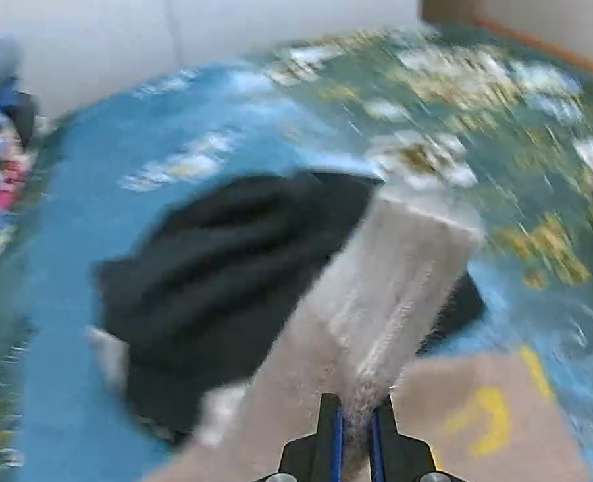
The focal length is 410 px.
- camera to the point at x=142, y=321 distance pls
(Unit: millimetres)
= 308
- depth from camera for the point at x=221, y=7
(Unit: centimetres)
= 128.5
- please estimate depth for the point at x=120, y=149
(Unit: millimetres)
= 794
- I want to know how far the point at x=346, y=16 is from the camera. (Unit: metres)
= 1.449
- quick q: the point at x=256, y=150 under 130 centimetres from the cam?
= yes
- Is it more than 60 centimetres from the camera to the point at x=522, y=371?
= no
